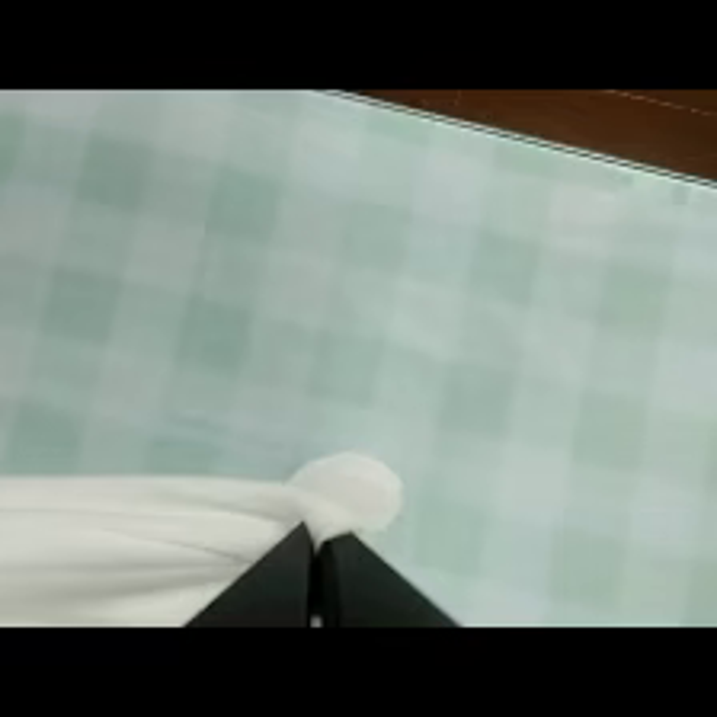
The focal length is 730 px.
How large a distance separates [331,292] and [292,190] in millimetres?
70

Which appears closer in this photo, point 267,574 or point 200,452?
point 267,574

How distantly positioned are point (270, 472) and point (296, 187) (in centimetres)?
17.7

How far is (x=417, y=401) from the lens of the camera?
17.28 inches

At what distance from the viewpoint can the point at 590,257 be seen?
0.456 metres

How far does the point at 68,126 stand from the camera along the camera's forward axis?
451 mm

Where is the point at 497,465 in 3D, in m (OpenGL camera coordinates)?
(0.111, -0.040, -0.435)

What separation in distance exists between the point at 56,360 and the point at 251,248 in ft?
0.441

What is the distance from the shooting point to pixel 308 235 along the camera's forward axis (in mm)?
452

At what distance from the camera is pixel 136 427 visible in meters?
0.431

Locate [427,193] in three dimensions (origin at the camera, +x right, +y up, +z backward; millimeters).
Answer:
(72, 128, -457)

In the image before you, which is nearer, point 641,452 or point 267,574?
point 267,574

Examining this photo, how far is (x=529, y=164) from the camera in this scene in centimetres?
46.1

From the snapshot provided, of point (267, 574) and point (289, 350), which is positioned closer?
point (267, 574)

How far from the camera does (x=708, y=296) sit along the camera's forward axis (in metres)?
0.456

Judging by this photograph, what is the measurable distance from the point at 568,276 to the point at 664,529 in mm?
162

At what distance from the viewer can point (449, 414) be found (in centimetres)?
43.8

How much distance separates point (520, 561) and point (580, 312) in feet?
0.513

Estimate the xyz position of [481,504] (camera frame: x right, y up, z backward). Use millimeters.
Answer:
(100, -62, -432)

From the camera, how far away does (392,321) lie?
17.62 inches

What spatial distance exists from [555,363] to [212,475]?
21.7 cm
